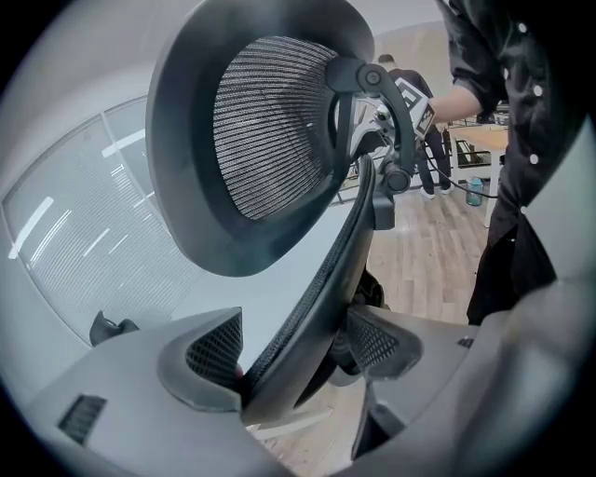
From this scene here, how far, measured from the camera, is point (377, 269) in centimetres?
105.6

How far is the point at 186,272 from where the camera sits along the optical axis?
0.869 m

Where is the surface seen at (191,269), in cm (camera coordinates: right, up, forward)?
(-79.7, -22.9, 89.9)

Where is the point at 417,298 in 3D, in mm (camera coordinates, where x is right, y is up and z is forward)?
(797, -391, 714)

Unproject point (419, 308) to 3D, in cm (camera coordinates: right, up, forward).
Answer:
(77.4, -43.9, 66.1)

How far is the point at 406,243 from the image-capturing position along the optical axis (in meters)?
1.063

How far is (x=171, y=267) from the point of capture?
0.793 metres

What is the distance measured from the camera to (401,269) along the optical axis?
36.65 inches

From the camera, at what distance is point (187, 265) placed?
0.883 m

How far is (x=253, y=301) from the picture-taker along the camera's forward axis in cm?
44.8

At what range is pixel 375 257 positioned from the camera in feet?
3.782

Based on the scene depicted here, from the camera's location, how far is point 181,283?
32.41 inches
